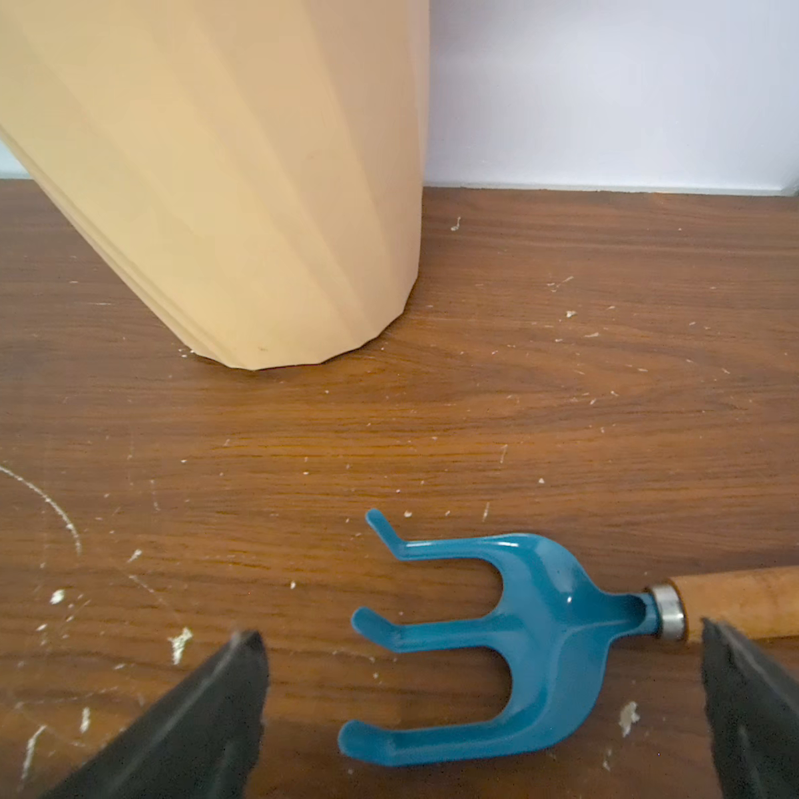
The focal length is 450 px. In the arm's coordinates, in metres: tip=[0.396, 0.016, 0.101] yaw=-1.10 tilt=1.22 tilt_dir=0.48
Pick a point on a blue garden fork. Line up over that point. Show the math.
Blue garden fork: at (553, 622)
Going straight down, the gripper lands at: (480, 734)
Offset right in the picture ≈ 0.028 m
Offset up in the picture ≈ 0.033 m
Picture right, in the arm's axes = (cos(yaw), sin(yaw)) = (cos(-1.10), sin(-1.10)) = (0.454, -0.891)
Picture up, in the arm's axes = (-sin(yaw), cos(yaw)) = (0.891, 0.454)
Move = offset right · picture right + offset up · picture up = 0.028 · (0.454, -0.891) + 0.033 · (0.891, 0.454) = (0.042, -0.010) m
Target = tip + move = (0.396, 0.016) + (0.042, -0.010) = (0.438, 0.006) m
Distance to move = √(0.042² + (-0.010)²) = 0.043 m
Lined up to begin with (within 0.02 m)? 0.043 ≥ 0.02, so no
